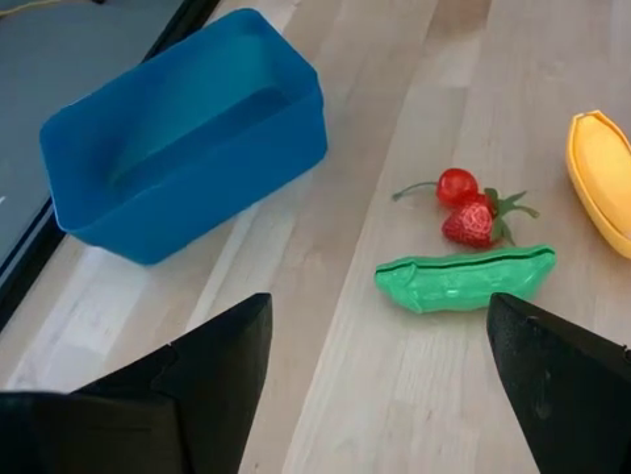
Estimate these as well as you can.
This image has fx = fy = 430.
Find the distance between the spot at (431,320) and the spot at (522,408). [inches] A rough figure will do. Just about 6 in.
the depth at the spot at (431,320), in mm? That's 233 mm.
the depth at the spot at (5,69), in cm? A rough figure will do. Close to 234 cm.
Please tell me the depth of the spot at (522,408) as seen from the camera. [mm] Somewhere near 83 mm.
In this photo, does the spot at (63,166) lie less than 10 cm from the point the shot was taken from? no
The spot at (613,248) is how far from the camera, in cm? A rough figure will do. It's about 23 cm away.
